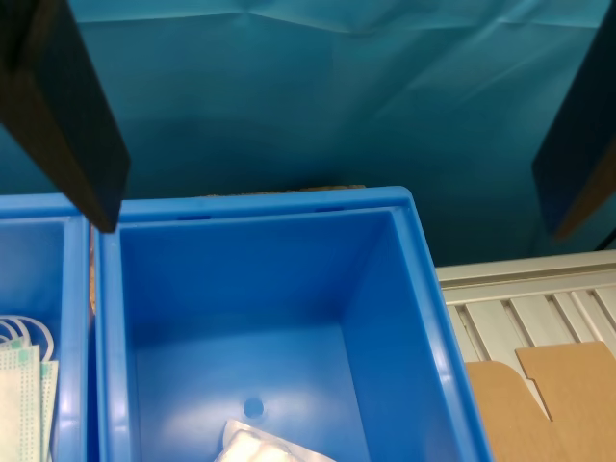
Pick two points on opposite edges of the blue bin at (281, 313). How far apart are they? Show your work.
True size ~ 15.0 cm
Edge pixels: (97, 331), (449, 324)
Size in the image = sqrt((449 - 97)**2 + (331 - 324)**2) = 352 px
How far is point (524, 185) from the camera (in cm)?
59.3
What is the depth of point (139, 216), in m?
0.262
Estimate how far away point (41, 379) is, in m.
0.326
